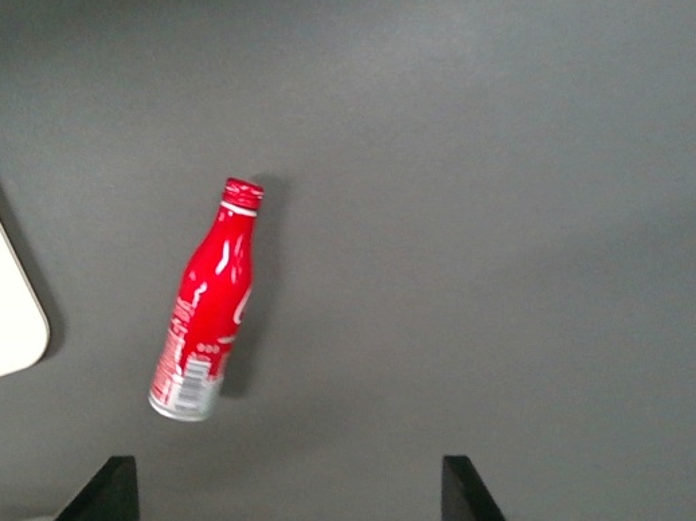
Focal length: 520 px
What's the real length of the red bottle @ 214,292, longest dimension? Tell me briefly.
Physically, the red bottle @ 214,292 is about 185 millimeters in length.
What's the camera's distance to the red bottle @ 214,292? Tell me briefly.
The red bottle @ 214,292 is at a depth of 369 millimeters.
